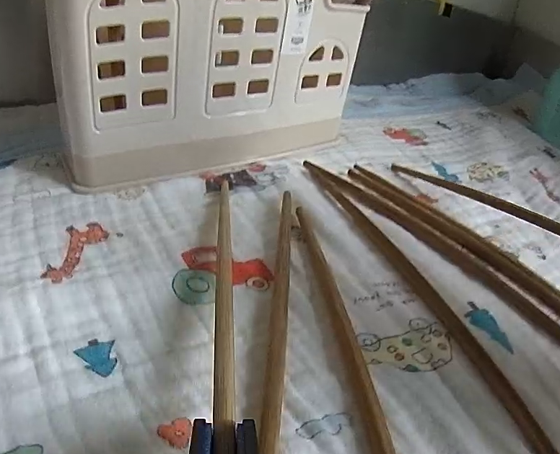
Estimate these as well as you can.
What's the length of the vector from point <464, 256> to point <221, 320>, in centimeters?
around 14.7cm
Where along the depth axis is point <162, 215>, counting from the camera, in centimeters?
around 22.7cm
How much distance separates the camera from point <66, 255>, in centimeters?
around 19.3cm
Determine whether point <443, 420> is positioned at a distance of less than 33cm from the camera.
yes
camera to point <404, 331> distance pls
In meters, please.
around 0.186m
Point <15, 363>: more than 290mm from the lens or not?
no
